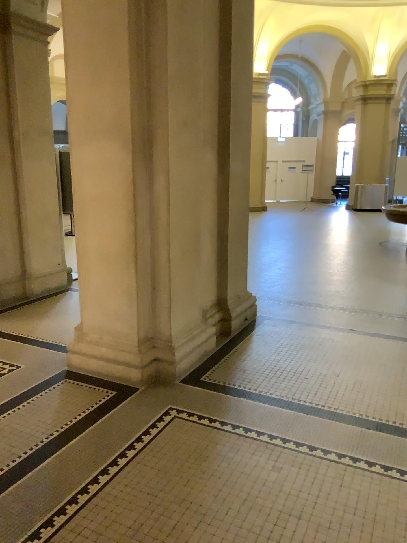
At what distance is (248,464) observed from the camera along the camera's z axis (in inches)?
94.6

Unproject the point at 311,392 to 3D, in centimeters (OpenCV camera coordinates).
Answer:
(77, 90, 317)

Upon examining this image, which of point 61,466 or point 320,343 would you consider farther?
point 320,343

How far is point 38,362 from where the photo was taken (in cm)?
366

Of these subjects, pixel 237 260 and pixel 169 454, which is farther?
pixel 237 260

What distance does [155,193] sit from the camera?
10.8ft

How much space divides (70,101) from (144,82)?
0.56 m

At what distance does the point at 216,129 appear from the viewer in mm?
4020

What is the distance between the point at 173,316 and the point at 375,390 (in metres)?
1.56

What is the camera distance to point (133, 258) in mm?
3297

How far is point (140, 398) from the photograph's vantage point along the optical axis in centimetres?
310

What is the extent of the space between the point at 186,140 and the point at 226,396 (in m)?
1.93

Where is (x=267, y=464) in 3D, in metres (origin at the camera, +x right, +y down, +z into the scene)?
(0.34, 1.06, 2.40)

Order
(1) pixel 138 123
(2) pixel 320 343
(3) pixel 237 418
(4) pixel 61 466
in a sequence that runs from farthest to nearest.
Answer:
(2) pixel 320 343, (1) pixel 138 123, (3) pixel 237 418, (4) pixel 61 466

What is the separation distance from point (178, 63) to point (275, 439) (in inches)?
101

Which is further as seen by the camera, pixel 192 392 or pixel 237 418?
pixel 192 392

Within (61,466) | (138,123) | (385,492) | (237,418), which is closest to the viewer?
(385,492)

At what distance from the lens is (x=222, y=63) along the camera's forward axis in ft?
12.9

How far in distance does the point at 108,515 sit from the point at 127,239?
1.79 meters

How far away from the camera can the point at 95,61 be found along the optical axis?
120 inches

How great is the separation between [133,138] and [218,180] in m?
1.21

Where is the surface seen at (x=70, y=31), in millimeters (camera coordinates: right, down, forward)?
(-914, -1609, 3094)

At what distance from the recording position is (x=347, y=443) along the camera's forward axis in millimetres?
2586
